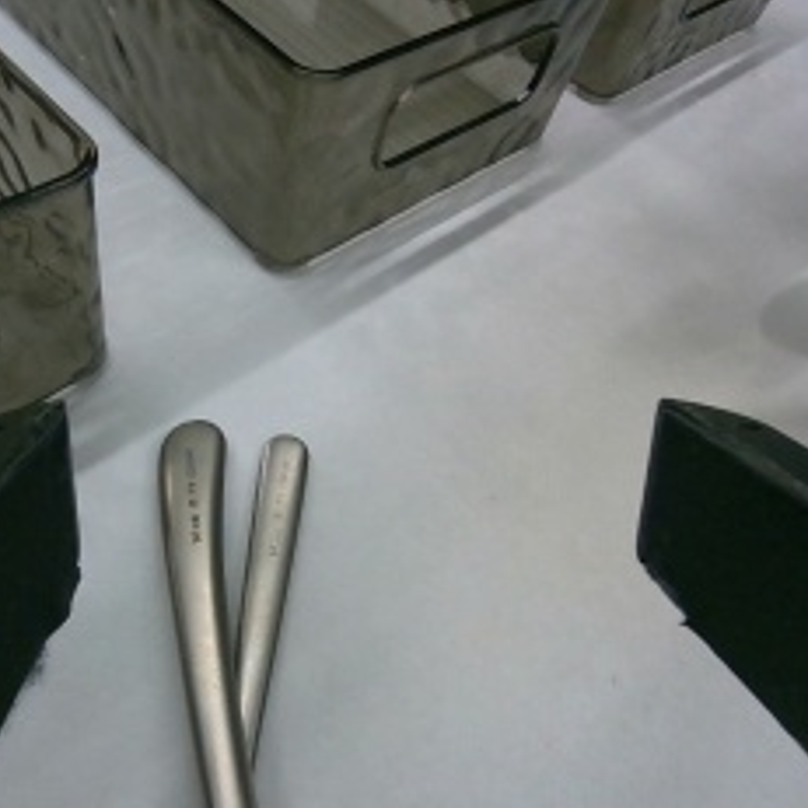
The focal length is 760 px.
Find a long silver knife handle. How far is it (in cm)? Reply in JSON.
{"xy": [281, 466], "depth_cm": 21.4}
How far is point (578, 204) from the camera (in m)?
0.30
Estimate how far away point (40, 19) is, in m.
0.30
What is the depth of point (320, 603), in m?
0.20
